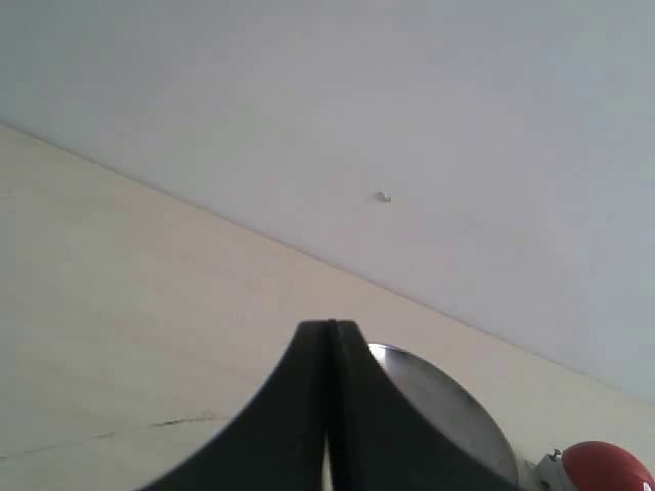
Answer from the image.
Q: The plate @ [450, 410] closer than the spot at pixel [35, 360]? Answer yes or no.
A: no
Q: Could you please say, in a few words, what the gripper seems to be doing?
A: Approaching a round metal dish
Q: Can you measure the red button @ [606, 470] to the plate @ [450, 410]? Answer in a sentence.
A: The distance of the red button @ [606, 470] from the plate @ [450, 410] is about 14.6 centimetres.
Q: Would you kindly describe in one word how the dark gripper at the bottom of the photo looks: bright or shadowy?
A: Shadowy
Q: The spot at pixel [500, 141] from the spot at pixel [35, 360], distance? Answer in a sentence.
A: Taking depth into account, the spot at pixel [500, 141] and the spot at pixel [35, 360] are 54.8 centimetres apart.
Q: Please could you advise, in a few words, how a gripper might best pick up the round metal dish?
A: Grasp it gently by the rim
